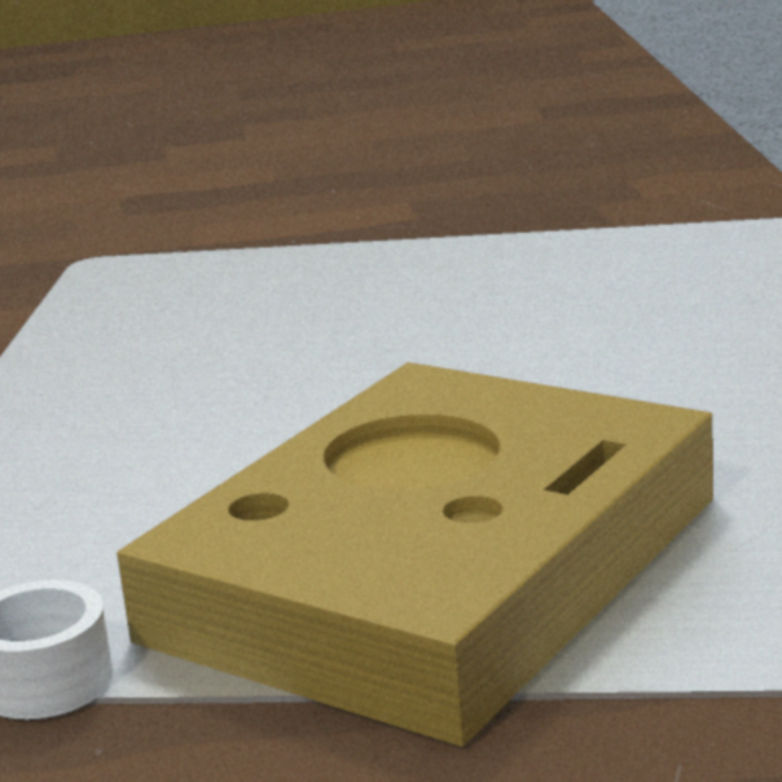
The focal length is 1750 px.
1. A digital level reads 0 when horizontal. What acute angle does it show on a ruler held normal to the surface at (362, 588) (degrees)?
90°
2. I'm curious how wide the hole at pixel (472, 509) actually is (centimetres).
1.3 centimeters
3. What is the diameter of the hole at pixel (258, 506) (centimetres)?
1.4 centimeters
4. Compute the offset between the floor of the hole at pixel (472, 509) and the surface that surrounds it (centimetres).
0.4 centimeters
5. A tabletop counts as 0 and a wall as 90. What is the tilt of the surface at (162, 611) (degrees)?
90°
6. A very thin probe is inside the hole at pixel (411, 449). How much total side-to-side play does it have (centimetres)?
4.3 centimeters
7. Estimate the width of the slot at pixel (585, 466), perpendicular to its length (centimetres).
0.6 centimeters
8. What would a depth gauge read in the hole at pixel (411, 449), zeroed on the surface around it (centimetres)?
0.6 centimeters
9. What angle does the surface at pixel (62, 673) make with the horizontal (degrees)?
90°
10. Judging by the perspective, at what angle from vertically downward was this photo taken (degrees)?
67°
